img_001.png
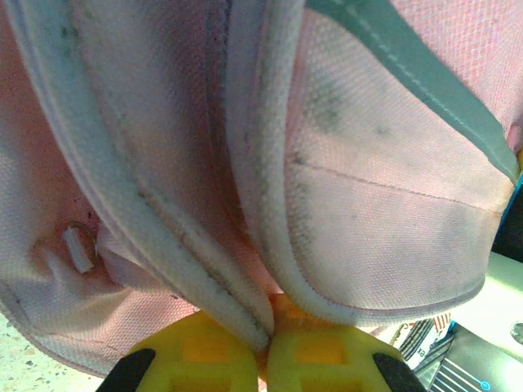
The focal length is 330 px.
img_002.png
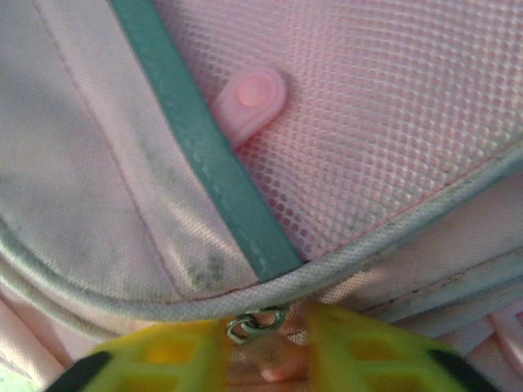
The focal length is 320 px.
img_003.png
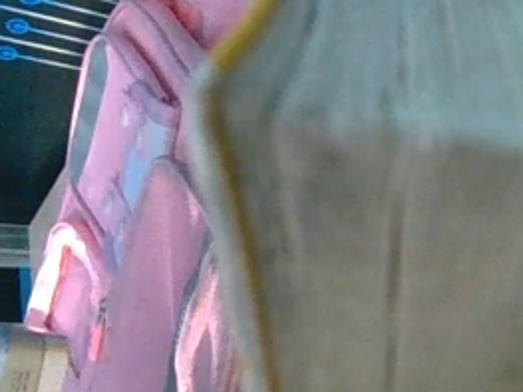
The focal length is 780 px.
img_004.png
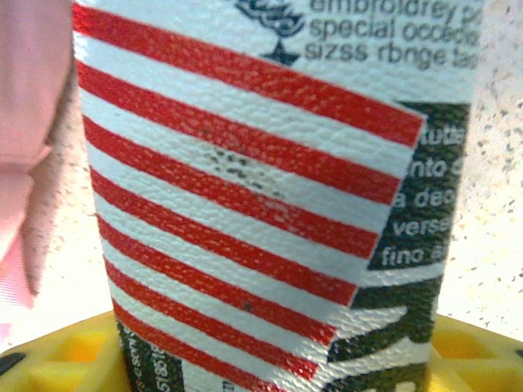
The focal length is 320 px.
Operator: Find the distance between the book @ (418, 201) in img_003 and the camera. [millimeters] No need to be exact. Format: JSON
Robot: {"result_mm": 46}
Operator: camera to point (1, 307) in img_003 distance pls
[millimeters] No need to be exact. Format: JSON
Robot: {"result_mm": 947}
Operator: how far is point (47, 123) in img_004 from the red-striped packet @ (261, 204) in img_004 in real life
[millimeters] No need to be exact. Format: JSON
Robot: {"result_mm": 155}
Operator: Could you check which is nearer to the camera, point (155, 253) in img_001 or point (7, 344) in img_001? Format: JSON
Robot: {"result": "point (155, 253) in img_001"}
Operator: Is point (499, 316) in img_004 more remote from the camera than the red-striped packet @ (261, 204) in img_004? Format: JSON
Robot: {"result": true}
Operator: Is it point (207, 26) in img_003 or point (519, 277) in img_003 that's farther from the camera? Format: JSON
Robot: {"result": "point (207, 26) in img_003"}
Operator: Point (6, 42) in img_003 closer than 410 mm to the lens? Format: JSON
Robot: {"result": false}
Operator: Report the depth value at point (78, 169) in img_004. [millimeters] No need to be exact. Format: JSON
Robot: {"result_mm": 157}
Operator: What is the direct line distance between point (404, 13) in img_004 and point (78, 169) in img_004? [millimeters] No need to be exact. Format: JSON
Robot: {"result_mm": 159}
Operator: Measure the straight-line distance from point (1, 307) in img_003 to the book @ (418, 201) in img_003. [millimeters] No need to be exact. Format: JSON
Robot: {"result_mm": 960}
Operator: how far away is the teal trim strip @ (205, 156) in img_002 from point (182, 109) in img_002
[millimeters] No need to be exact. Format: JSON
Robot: {"result_mm": 13}
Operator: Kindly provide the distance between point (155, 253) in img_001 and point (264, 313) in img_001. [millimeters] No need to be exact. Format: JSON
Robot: {"result_mm": 28}
